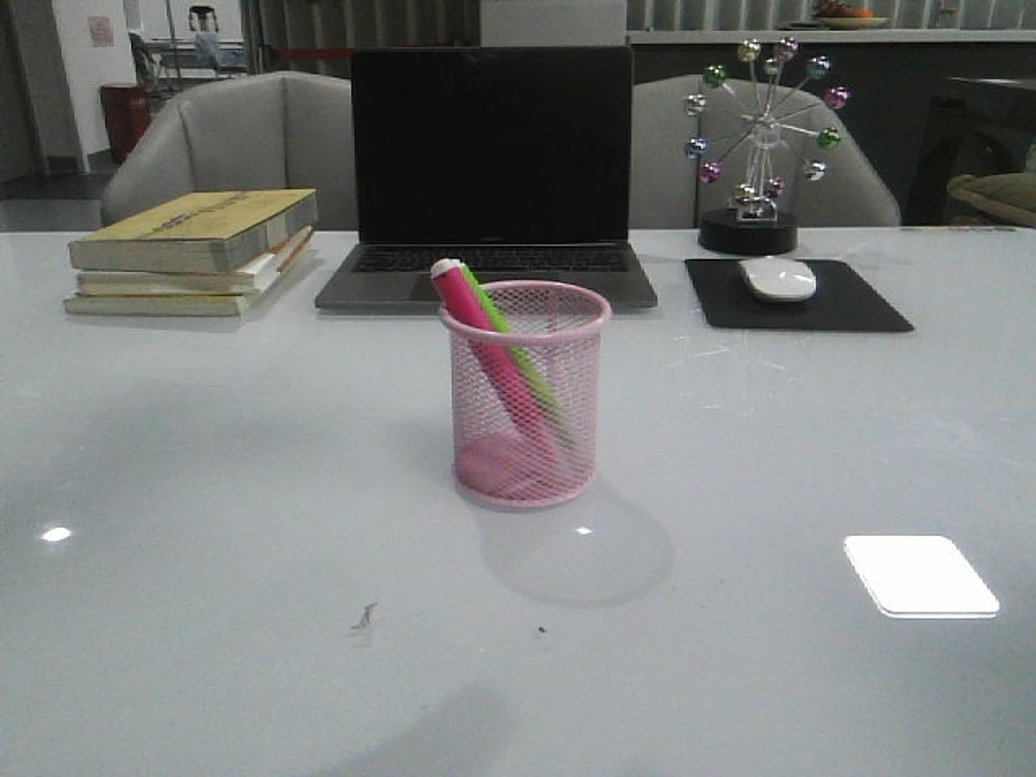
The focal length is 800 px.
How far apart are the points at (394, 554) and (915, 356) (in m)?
0.439
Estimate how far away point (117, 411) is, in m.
0.534
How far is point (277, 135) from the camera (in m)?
1.247
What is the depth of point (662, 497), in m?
0.433
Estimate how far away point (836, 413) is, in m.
0.528
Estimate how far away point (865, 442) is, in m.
0.489
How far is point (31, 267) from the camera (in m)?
0.854
